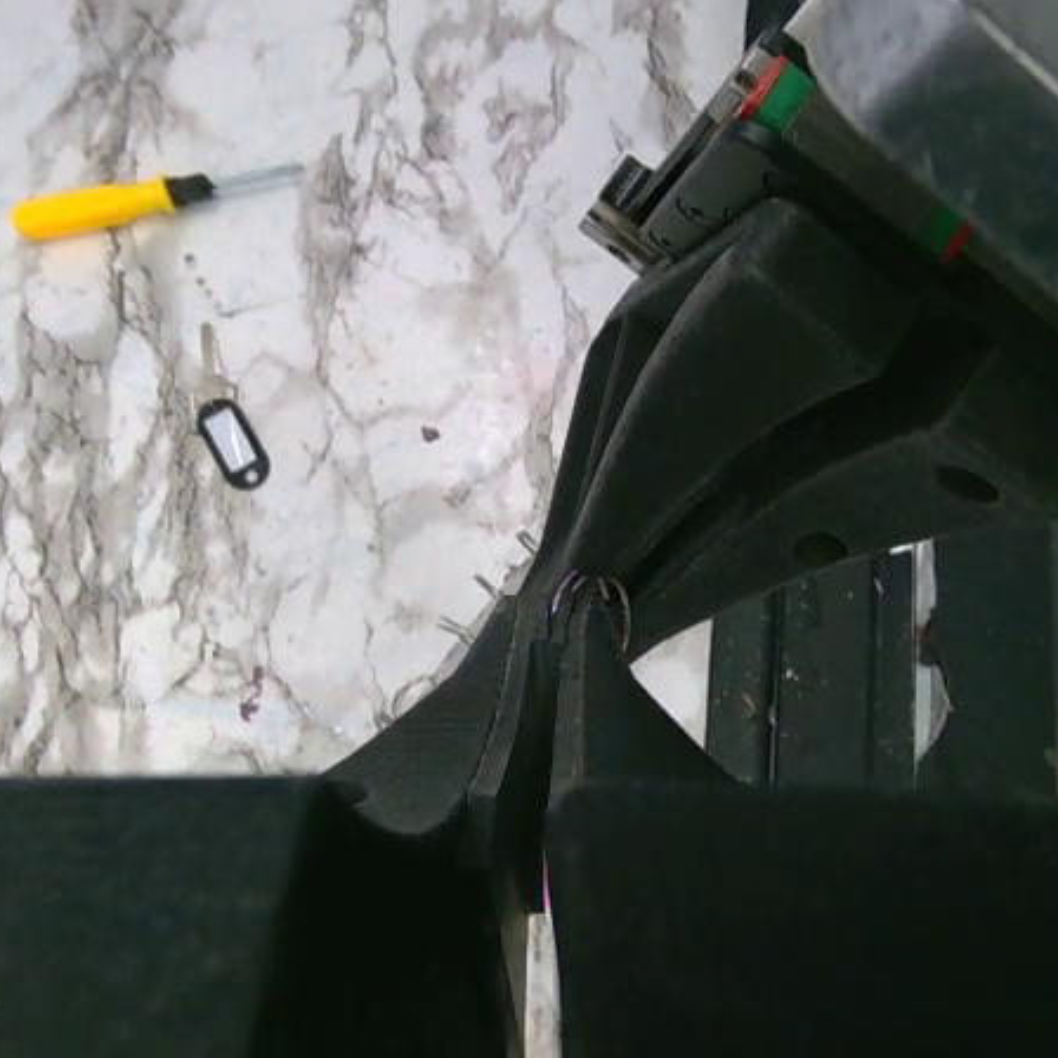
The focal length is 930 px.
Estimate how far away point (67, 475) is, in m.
0.45
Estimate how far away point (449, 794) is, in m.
0.07
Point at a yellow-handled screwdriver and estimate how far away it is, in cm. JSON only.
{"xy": [83, 209], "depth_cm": 45.6}
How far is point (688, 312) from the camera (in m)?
0.12
